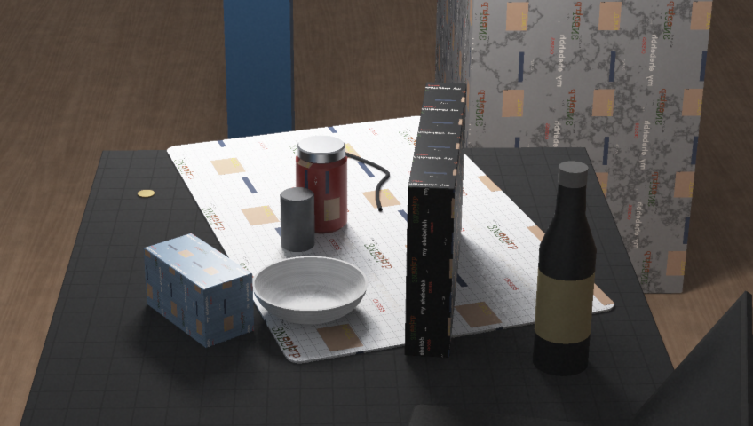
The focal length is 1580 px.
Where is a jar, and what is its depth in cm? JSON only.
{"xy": [324, 179], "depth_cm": 194.8}
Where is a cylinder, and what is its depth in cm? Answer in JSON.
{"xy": [297, 219], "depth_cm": 191.9}
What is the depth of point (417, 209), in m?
1.640
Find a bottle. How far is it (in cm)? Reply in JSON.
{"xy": [566, 280], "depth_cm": 163.7}
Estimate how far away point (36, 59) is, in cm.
444.6
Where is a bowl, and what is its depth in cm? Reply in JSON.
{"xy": [310, 288], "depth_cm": 183.9}
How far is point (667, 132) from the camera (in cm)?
306.5
